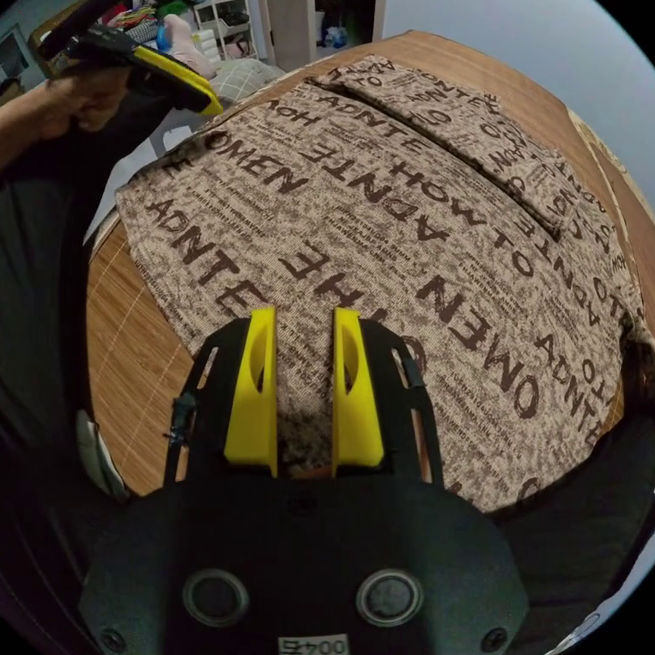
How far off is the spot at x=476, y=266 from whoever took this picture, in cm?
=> About 20.6 centimetres.
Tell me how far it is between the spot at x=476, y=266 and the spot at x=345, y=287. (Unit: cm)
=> About 13.4 centimetres.
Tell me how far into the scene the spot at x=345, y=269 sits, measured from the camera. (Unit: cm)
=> About 19.9 centimetres.
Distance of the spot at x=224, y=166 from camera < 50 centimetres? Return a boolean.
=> True
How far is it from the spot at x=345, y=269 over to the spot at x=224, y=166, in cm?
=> About 19.2 centimetres.
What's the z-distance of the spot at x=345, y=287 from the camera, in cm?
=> About 19.6 centimetres.
